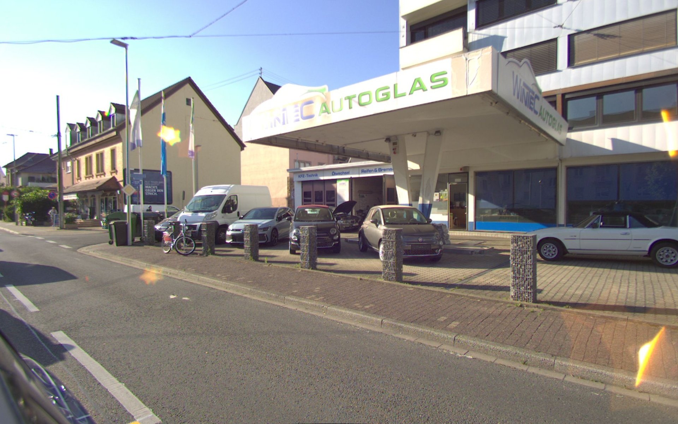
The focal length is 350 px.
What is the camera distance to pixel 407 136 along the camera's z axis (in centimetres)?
1311

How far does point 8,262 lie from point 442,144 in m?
14.3

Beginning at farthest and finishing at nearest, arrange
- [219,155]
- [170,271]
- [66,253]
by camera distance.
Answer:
[219,155] → [66,253] → [170,271]

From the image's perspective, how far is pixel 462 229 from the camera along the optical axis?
67.4 feet

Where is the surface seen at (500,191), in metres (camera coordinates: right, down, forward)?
(7.67, -0.87, 16.16)

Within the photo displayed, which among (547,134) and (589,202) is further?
(589,202)

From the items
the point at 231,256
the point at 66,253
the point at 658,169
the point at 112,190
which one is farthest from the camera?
the point at 112,190

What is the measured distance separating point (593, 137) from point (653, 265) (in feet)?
22.3

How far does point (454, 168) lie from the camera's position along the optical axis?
17.5 m

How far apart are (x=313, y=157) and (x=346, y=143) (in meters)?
31.0

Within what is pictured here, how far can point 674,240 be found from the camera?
7990 mm

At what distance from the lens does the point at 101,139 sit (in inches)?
1176

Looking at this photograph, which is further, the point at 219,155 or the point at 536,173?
the point at 219,155

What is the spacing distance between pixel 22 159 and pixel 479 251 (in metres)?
80.1

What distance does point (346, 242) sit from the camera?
46.3 feet

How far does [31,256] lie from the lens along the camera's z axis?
1257 centimetres

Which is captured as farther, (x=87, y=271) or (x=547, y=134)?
(x=547, y=134)

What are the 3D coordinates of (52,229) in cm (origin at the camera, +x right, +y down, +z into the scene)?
(-2356, 153, 2954)

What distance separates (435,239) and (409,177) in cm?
457

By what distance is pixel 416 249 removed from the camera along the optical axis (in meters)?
8.76

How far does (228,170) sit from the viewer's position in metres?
35.7

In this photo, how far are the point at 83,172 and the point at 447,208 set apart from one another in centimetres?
3576

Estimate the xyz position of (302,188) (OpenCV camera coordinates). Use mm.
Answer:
(-2253, -1611, 25657)
